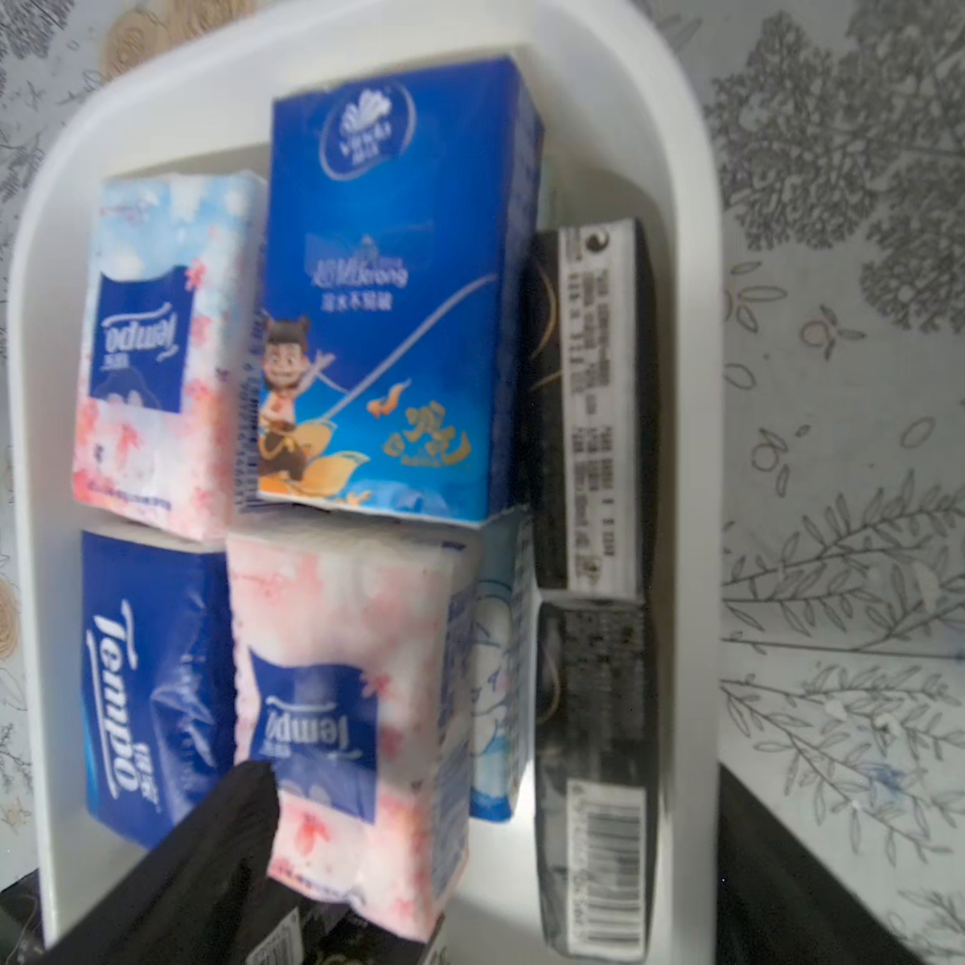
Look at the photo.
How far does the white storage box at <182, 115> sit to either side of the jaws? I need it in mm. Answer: Left: 67 mm.
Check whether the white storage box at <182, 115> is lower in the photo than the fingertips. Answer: No.
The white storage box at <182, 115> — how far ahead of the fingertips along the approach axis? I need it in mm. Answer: 78 mm.
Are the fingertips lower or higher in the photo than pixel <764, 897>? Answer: Higher.
